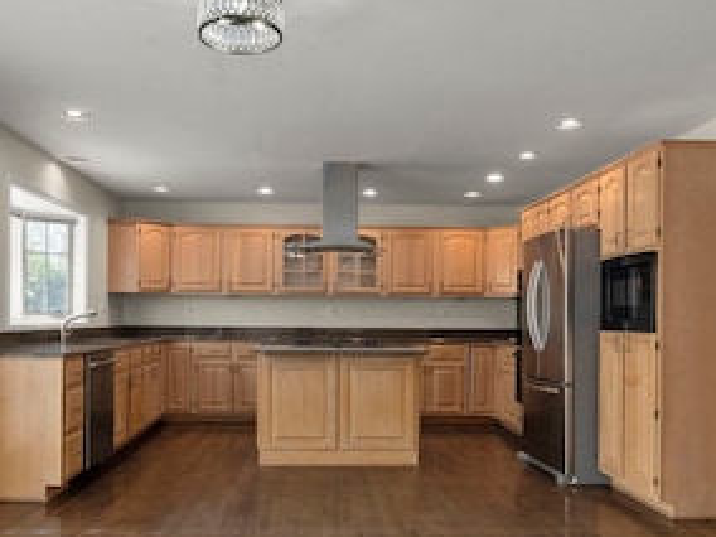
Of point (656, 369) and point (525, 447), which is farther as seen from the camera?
point (525, 447)

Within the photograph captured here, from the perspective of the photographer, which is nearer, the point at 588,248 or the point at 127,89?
the point at 127,89

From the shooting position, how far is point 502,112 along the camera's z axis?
4645 mm

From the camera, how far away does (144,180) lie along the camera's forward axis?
6765 millimetres

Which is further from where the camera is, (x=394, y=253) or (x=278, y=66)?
(x=394, y=253)

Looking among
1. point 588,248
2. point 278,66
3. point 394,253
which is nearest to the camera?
point 278,66

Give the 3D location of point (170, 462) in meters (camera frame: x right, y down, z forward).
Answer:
(-1.55, 1.60, 5.52)

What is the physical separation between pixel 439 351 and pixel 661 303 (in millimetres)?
3648

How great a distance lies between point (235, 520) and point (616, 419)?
8.48ft

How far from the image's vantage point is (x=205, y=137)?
5146 millimetres

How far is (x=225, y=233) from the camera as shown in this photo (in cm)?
780

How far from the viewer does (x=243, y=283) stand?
7775 mm

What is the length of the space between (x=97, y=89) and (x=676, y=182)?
11.3ft

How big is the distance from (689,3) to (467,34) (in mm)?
926

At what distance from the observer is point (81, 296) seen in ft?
22.1

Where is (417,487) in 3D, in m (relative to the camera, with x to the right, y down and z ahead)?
(0.40, 1.53, 4.74)

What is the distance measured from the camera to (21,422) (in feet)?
14.0

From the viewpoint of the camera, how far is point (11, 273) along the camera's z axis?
5347 millimetres

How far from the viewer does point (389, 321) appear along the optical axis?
8.18m

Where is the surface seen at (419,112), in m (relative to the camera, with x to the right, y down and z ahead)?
(0.39, -1.01, 4.63)

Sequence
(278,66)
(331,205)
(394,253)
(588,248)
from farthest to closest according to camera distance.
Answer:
1. (394,253)
2. (331,205)
3. (588,248)
4. (278,66)

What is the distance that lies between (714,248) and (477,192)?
3.49 meters

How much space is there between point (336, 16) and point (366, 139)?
2197 mm
